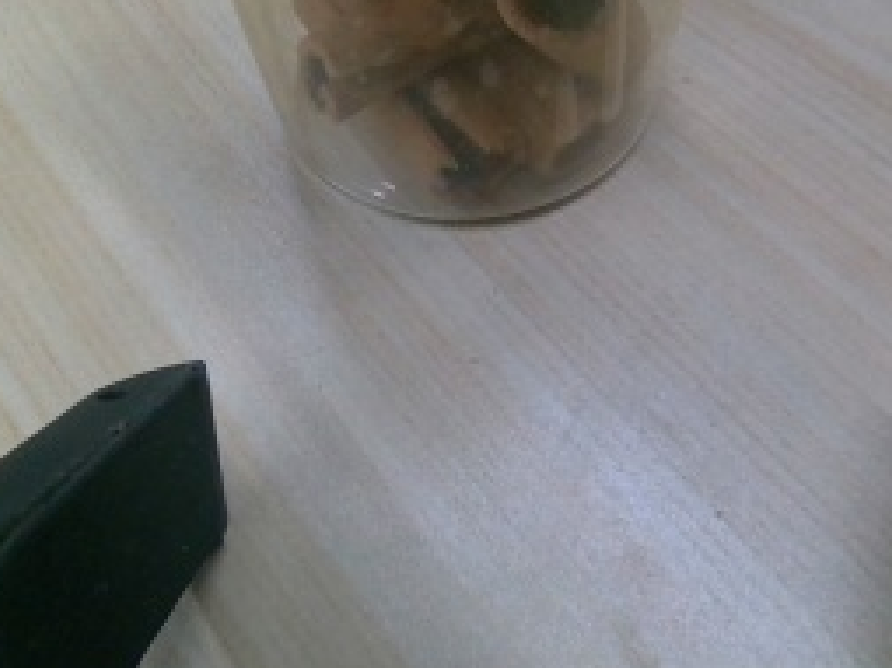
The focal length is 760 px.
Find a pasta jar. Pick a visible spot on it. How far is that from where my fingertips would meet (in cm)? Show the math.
Where the fingertips would meet: at (580, 386), depth ~ 11.2 cm
Pasta jar: at (456, 40), depth ~ 9.4 cm
Forward = object depth - fingertip depth = 9.4 - 11.2 = -1.8 cm
Right of the fingertips ~ -1.7 cm
Down from the fingertips ~ -4.4 cm
Distance = sqrt(forward**2 + right**2 + down**2) = sqrt((-1.8)**2 + (-1.7)**2 + (-4.4)**2) = 5.0 cm
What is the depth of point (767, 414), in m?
0.10
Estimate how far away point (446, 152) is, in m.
0.11
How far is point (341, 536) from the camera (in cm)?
9.6
